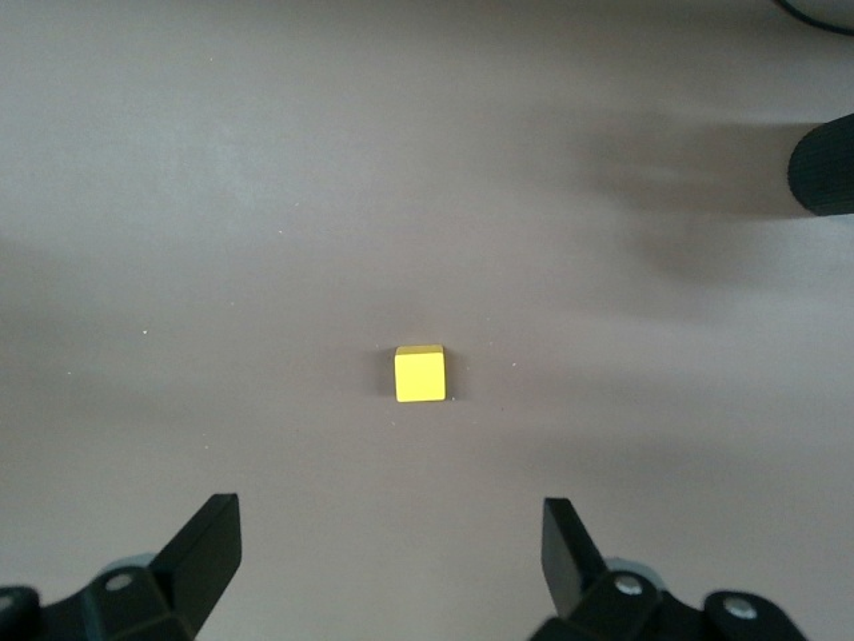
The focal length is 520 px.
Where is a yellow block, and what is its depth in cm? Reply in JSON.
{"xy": [419, 363], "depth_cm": 52.2}
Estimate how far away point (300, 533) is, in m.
0.606
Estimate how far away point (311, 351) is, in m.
0.575
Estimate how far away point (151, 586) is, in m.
0.109
